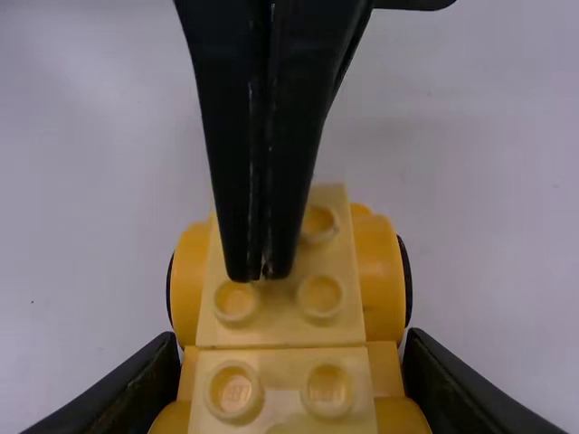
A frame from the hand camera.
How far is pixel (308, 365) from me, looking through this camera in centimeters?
In this image, the depth of pixel (308, 365) is roughly 6.4 centimeters.
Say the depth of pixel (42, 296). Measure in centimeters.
Pixel (42, 296) lies at roughly 11.9 centimeters from the camera.
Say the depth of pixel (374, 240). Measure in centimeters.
Pixel (374, 240) has a depth from the camera of 8.3 centimeters.
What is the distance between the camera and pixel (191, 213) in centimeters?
Measured from the camera, pixel (191, 213) is 13.4 centimeters away.
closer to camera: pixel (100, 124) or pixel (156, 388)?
Weighing pixel (100, 124) against pixel (156, 388) for camera distance, the nearer is pixel (156, 388).
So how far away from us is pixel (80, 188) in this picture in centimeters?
The distance between the lens and pixel (80, 188) is 14.5 centimeters.
